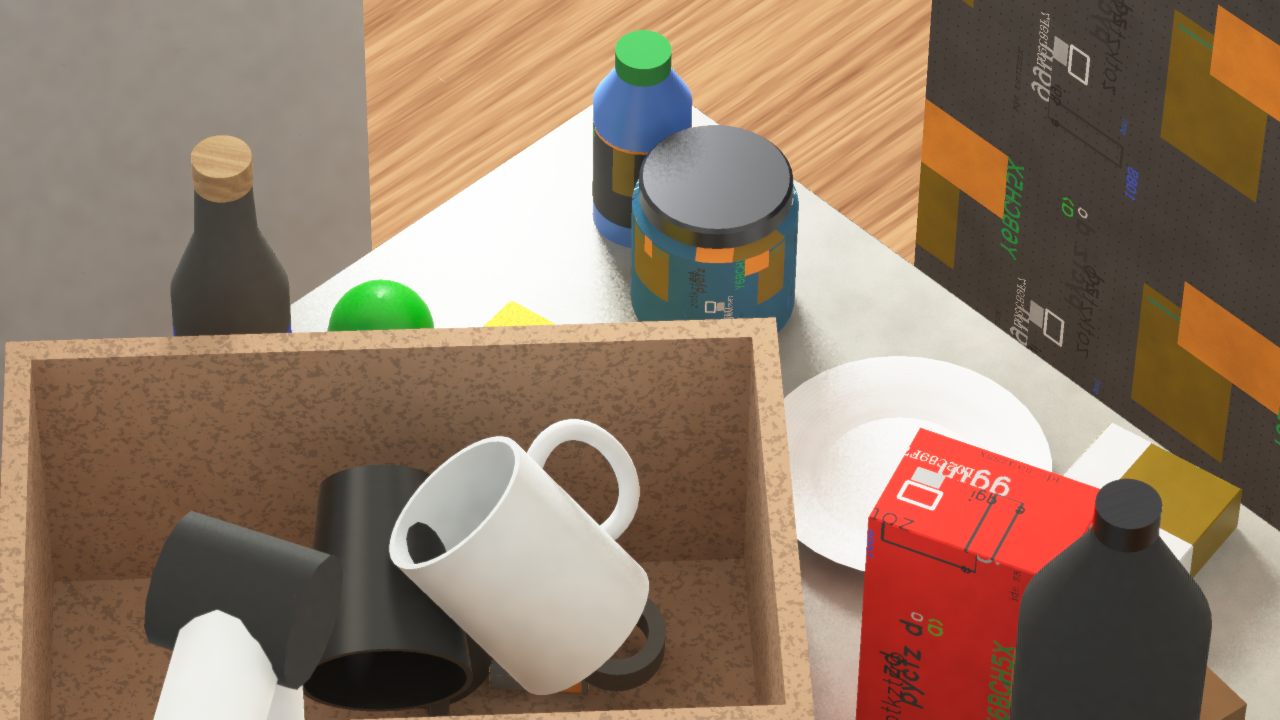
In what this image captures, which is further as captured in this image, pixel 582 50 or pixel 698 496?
pixel 582 50

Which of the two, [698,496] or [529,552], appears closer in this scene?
[529,552]

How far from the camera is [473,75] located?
159.34 inches

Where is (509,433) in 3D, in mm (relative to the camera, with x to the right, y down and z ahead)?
(-65, 37, 2739)

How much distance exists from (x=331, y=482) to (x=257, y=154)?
671 mm

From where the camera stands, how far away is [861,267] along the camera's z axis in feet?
9.731

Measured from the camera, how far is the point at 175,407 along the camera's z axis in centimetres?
271.1

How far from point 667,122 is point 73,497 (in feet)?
1.283

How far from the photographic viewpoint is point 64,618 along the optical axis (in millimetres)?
2786

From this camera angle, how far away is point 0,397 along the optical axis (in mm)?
3247

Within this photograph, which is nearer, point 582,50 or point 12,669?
point 12,669

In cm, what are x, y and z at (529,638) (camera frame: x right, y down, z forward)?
(-5.3, 13.3, 260.6)

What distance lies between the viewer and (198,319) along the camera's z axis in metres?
2.741

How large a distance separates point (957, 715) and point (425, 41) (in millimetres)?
1490

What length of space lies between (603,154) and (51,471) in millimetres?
376

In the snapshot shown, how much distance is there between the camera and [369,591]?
2.618 m

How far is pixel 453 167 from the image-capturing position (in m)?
3.981
